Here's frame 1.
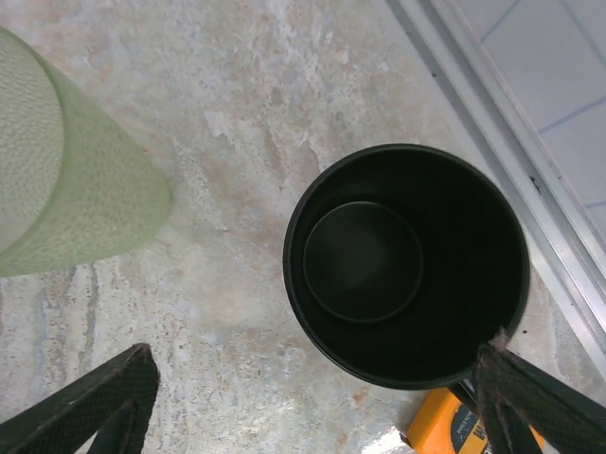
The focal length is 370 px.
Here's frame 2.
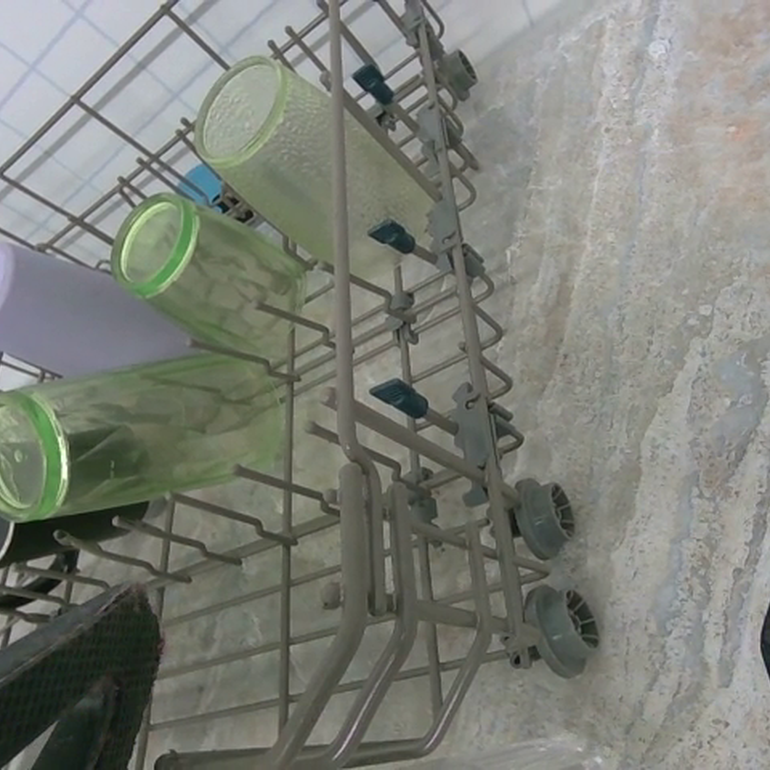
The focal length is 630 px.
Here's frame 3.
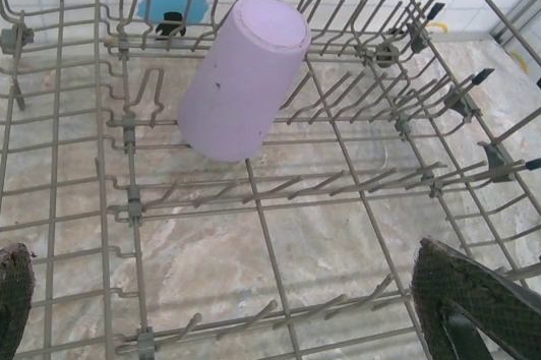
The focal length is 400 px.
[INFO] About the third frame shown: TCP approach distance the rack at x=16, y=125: 272 millimeters
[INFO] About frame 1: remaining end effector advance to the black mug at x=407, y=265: 111 millimeters
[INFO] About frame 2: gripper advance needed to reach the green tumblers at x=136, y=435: 197 millimeters
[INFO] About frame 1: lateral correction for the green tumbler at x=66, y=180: left
